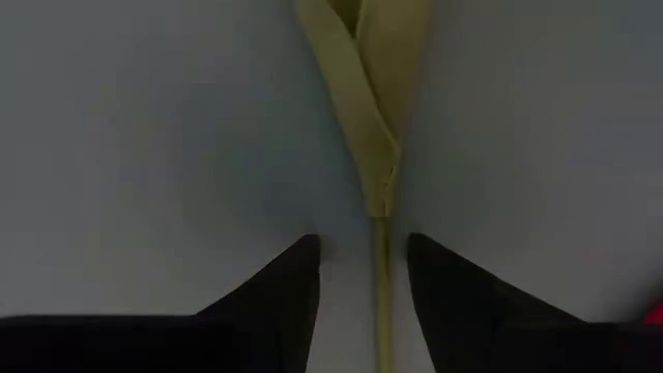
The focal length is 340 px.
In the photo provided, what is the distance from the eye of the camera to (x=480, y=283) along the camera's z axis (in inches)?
2.70

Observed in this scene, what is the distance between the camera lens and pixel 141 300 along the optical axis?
105 millimetres

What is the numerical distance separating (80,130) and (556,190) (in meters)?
0.128

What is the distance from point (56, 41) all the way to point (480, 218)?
116 mm

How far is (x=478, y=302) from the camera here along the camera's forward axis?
0.205 ft

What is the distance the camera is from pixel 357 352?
0.368 ft

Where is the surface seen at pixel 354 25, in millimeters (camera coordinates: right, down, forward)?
(5, -38, 79)

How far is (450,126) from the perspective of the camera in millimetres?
85

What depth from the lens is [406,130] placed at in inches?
3.31

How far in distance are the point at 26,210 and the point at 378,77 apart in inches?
4.11

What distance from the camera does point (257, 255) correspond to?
0.099m

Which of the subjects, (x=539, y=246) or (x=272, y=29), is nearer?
(x=272, y=29)

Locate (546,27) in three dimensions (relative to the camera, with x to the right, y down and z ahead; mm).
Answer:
(49, -37, 76)

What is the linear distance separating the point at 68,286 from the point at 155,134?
0.197ft

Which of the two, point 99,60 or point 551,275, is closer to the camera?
point 99,60

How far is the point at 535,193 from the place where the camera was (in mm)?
91

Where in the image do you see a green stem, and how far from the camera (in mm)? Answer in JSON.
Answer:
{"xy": [382, 302], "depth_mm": 107}
